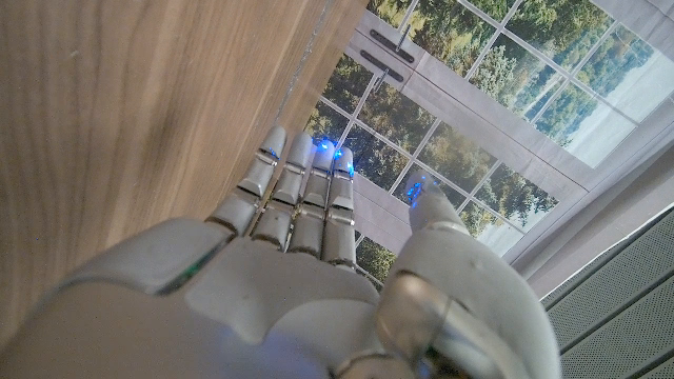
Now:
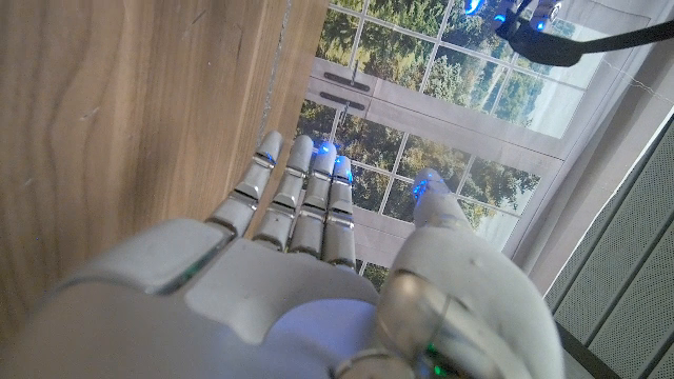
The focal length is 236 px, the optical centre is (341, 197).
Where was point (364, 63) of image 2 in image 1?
[416, 31]
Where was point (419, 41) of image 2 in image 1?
[481, 22]
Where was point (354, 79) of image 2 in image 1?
[400, 45]
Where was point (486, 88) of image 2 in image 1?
[534, 94]
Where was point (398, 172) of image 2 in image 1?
[419, 157]
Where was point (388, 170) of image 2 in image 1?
[409, 152]
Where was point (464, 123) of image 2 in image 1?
[501, 125]
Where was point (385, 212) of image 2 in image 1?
[395, 193]
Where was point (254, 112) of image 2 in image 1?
[294, 54]
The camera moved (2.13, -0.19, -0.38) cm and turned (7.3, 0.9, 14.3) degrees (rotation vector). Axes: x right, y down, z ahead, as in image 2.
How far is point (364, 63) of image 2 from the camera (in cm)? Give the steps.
In image 1: (416, 31)
Lens distortion: small, but non-square pixels can throw off triangulation
Estimated depth ~ 60.6 cm
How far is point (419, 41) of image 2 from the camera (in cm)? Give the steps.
In image 1: (481, 22)
Lens distortion: small, but non-square pixels can throw off triangulation
Estimated depth ~ 58.9 cm
